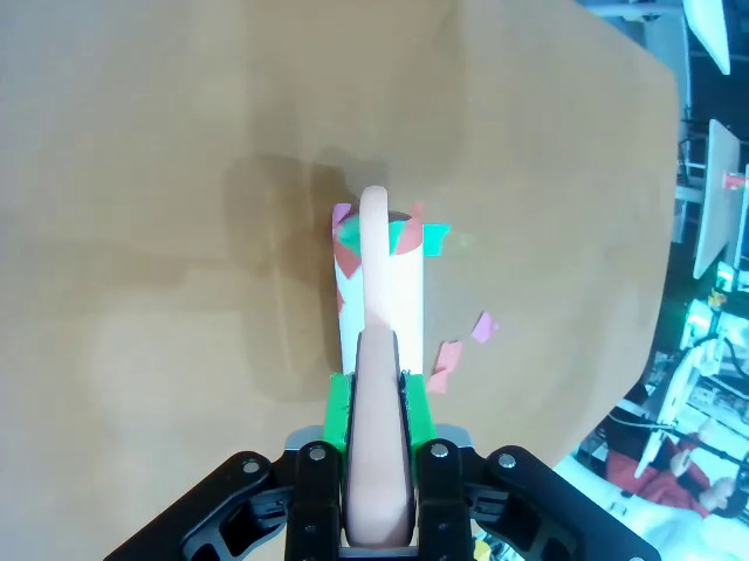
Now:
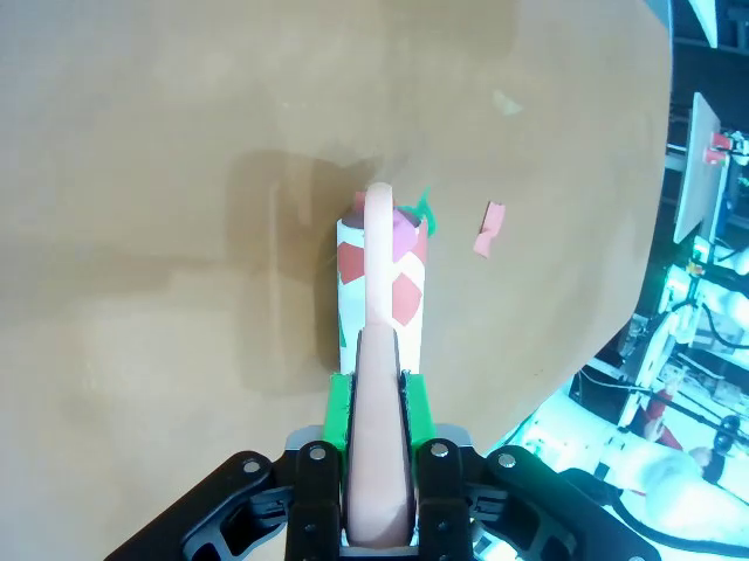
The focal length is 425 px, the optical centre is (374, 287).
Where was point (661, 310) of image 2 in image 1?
[683, 346]
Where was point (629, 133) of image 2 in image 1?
[625, 206]
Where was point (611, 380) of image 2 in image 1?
[634, 418]
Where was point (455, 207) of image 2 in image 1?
hidden
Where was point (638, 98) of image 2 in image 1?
[636, 164]
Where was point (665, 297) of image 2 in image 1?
[686, 333]
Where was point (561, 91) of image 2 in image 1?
[531, 197]
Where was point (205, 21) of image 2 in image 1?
[93, 257]
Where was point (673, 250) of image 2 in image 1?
[694, 284]
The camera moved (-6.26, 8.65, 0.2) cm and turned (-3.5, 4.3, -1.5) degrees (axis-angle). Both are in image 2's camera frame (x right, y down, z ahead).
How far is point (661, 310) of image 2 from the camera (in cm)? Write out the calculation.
Match in image 1: (683, 346)
Lens distortion: too large to triangulate
Depth by eye: about 149.2 cm
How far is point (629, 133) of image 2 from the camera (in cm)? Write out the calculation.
Match in image 1: (625, 206)
Lens distortion: too large to triangulate
Depth by eye: about 48.4 cm
